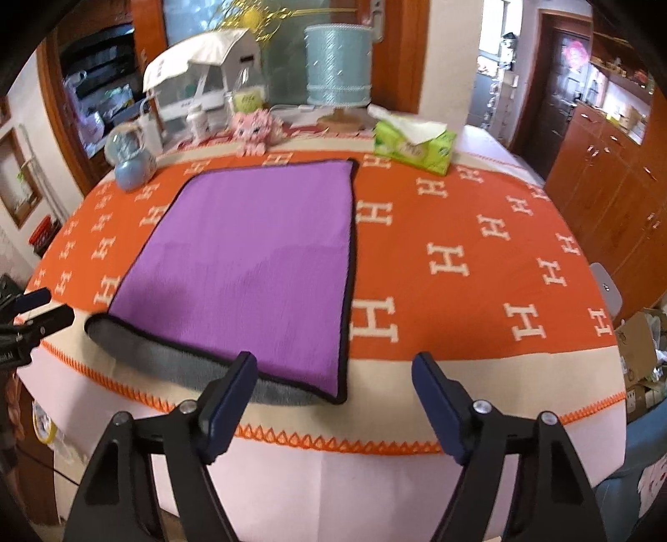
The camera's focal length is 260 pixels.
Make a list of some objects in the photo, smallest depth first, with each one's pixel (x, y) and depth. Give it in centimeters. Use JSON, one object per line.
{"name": "orange tablecloth", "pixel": [476, 269], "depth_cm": 25.9}
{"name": "purple cloth", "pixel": [255, 260], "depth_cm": 26.3}
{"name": "green tissue box", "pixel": [434, 155], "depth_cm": 34.8}
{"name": "clear plastic bottle", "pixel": [249, 92], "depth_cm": 38.6}
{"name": "pink plush toy", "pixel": [258, 129], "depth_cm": 39.2}

